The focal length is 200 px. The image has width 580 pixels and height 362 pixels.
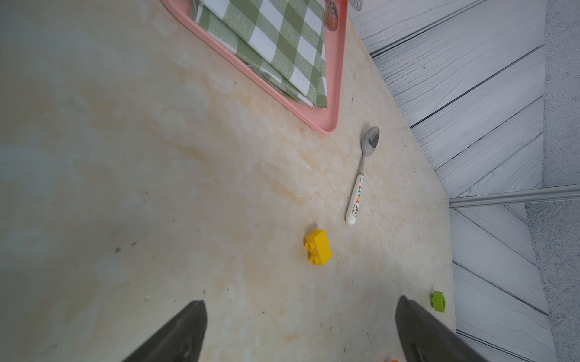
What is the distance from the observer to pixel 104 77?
0.124 metres

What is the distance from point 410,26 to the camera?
0.403m

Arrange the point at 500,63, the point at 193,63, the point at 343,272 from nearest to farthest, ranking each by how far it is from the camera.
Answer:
1. the point at 193,63
2. the point at 343,272
3. the point at 500,63

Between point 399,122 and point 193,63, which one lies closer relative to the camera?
point 193,63

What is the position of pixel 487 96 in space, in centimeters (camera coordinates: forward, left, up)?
(48.6, -45.6, 21.6)

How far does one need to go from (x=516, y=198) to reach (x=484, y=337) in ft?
1.431

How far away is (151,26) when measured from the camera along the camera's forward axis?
0.474 ft

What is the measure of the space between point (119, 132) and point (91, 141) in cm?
1.4

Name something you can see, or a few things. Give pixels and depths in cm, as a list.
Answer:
- lime brick (438, 301): 49.0 cm
- yellow brick (318, 247): 21.9 cm

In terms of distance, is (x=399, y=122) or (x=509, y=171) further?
(x=509, y=171)

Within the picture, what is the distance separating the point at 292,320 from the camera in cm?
20.1

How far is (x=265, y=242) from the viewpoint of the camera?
0.191 meters

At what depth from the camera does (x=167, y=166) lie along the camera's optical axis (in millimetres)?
142

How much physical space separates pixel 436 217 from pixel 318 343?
23.82 inches

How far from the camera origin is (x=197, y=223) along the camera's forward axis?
15.1cm

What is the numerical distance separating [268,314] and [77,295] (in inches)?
5.09

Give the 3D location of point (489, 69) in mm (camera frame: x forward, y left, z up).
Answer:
(443, -418, 253)

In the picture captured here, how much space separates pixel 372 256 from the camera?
32.6cm
